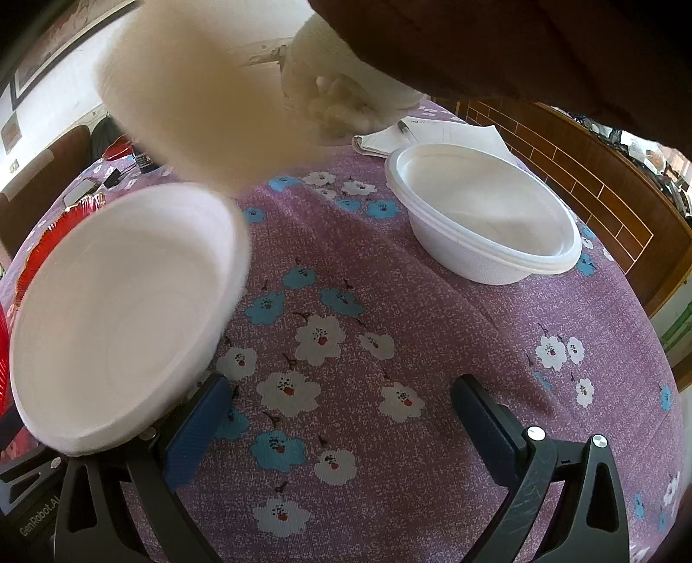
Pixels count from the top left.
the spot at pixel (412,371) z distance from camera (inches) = 4
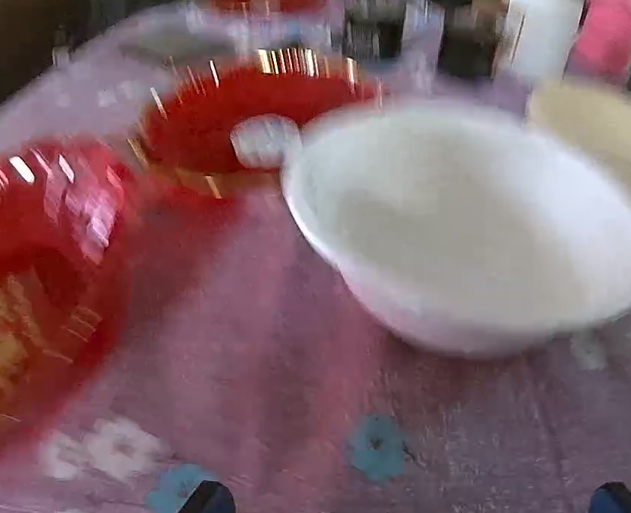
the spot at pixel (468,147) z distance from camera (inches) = 9
